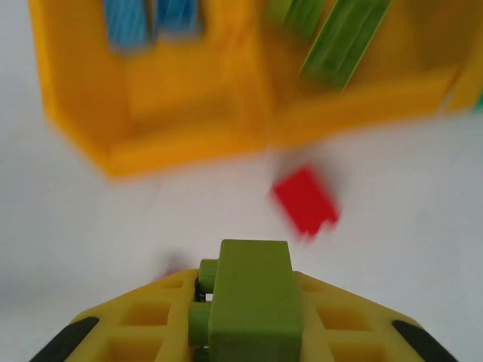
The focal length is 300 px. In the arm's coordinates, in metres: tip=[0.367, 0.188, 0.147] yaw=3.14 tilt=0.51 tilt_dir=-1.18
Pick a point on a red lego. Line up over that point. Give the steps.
Red lego: pixel (303, 195)
Where the gripper would land: (244, 286)
Gap right in the image ≈ 0.017 m
Gap up in the image ≈ 0.024 m
Image right, in the arm's axes = (cos(yaw), sin(yaw)) = (cos(3.14), sin(3.14)) = (-1.000, 0.002)
Image up, in the arm's axes = (-sin(yaw), cos(yaw)) = (-0.002, -1.000)
Move = gap right × image right + gap up × image up = 0.017 × (-1.000, 0.002) + 0.024 × (-0.002, -1.000) = (-0.017, -0.024) m
New position = tip + move = (0.367, 0.188) + (-0.017, -0.024) = (0.350, 0.164) m
Distance to move = √((-0.017)² + (-0.024)²) = 0.029 m
Already lined up (within 0.02 m)? 0.029 ≥ 0.02, so no
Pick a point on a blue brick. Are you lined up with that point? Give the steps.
Blue brick: pixel (126, 19)
Where the gripper would land: (244, 286)
Gap right in the image ≈ -0.114 m
Gap up in the image ≈ 0.156 m
Image right, in the arm's axes = (cos(yaw), sin(yaw)) = (cos(3.14), sin(3.14)) = (-1.000, 0.002)
Image up, in the arm's axes = (-sin(yaw), cos(yaw)) = (-0.002, -1.000)
Move = gap right × image right + gap up × image up = -0.114 × (-1.000, 0.002) + 0.156 × (-0.002, -1.000) = (0.114, -0.156) m
New position = tip + move = (0.367, 0.188) + (0.114, -0.156) = (0.481, 0.032) m
Distance to move = √(0.114² + (-0.156)²) = 0.193 m
Lined up (within 0.02 m)? 0.193 ≥ 0.02, so no
